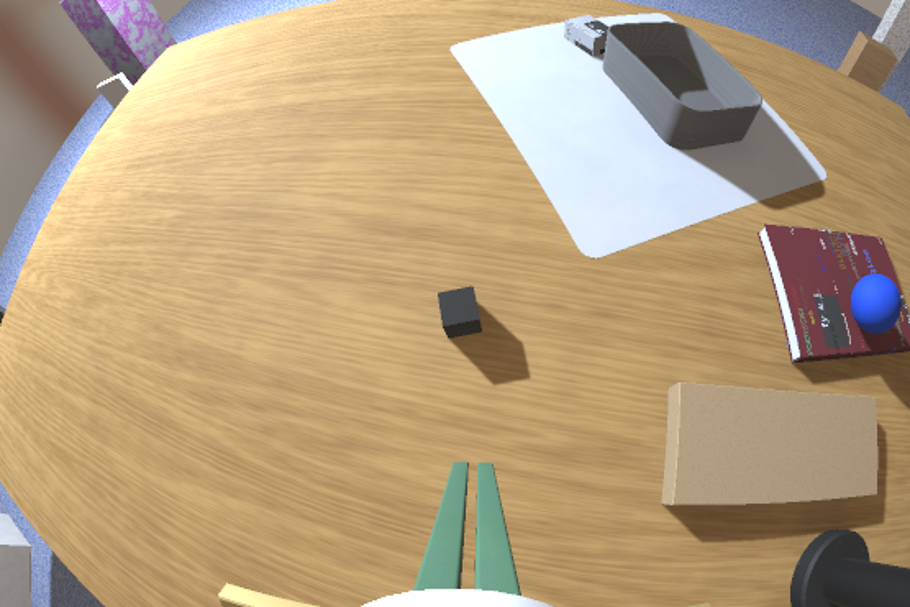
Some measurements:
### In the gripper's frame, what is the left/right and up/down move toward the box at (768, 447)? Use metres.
Right: 0.22 m and down: 0.04 m

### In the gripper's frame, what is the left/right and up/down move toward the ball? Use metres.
Right: 0.36 m and up: 0.07 m

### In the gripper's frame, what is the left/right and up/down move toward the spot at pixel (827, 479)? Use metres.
Right: 0.29 m and down: 0.07 m

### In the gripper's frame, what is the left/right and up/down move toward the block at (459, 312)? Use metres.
Left: 0.01 m and up: 0.05 m

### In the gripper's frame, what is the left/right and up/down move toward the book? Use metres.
Right: 0.33 m and up: 0.08 m

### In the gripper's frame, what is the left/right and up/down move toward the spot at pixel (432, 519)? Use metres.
Left: 0.03 m and down: 0.10 m

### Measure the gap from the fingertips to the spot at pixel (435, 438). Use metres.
About 0.14 m

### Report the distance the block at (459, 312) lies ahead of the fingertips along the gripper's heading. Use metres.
About 0.15 m

